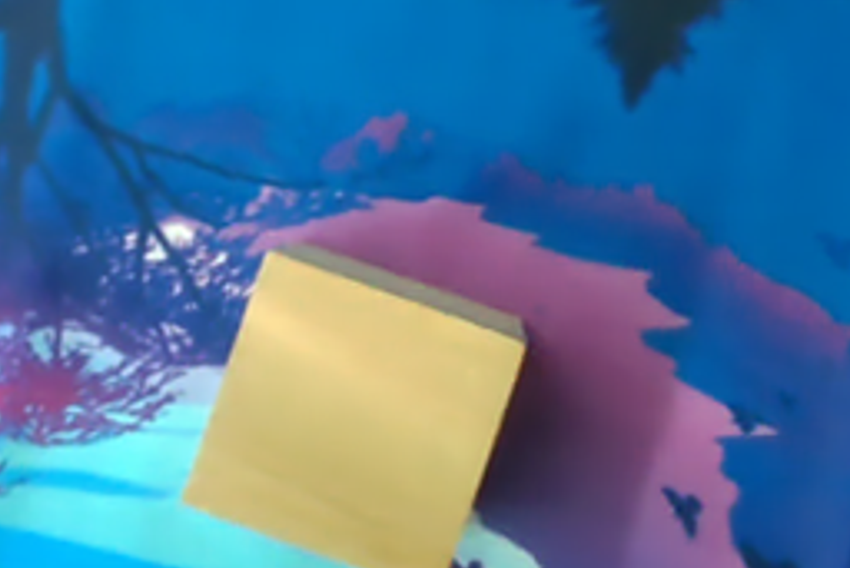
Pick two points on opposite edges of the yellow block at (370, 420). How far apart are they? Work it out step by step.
Real size ≈ 5.8 cm
Edges: (228, 371), (485, 460)
Size in the image = sqrt((485 - 228)^2 + (460 - 371)^2) = 272 px
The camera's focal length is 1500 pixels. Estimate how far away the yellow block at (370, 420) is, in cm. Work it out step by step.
Distance from the camera = focal length * real size / size in the image = 1500 * 5.8 / 272 = 32.0 cm
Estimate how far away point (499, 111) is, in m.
0.376
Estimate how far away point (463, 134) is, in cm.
37.7
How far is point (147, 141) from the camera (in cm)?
38.1
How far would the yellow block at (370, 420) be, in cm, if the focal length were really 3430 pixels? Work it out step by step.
Distance from the camera = focal length * real size / size in the image = 3430 * 5.8 / 272 = 73.1 cm
